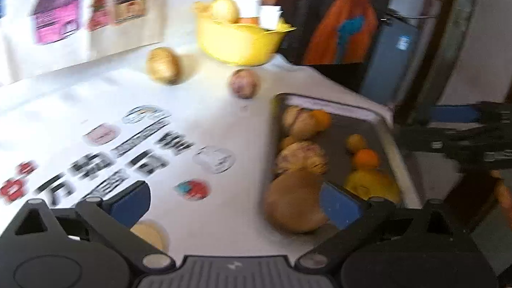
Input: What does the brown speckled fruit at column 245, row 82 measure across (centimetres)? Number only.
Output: 4.8
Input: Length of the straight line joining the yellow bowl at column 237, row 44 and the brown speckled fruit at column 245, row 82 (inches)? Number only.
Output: 4.6
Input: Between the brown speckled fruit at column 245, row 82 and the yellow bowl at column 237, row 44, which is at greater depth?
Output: yellow bowl
